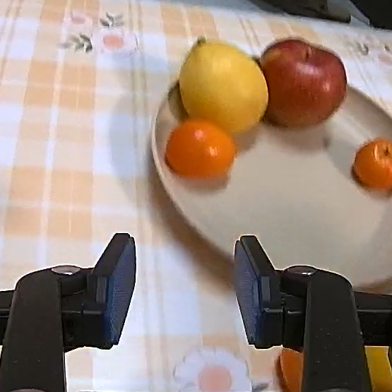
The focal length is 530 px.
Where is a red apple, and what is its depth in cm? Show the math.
Position in the image: (301, 82)
Endpoints: (299, 39), (308, 128)
Size in pixels = sqrt((308 - 299)^2 + (128 - 39)^2) = 89 px
Physical size: about 6.2 cm
Distance from the camera = focal length * physical size / size in pixels = 530 * 6.2 / 89 = 36.9 cm
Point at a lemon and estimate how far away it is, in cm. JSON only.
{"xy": [223, 88], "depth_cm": 32.6}
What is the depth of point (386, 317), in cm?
9.3
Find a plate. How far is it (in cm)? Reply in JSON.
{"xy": [334, 230], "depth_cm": 31.9}
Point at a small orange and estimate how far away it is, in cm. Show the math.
Position in the image: (200, 147)
Endpoints: (165, 143), (233, 158)
Size in pixels = sqrt((233 - 165)^2 + (158 - 143)^2) = 70 px
Physical size: about 4.2 cm
Distance from the camera = focal length * physical size / size in pixels = 530 * 4.2 / 70 = 31.8 cm
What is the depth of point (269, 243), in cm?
30.2
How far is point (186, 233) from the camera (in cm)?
29.9
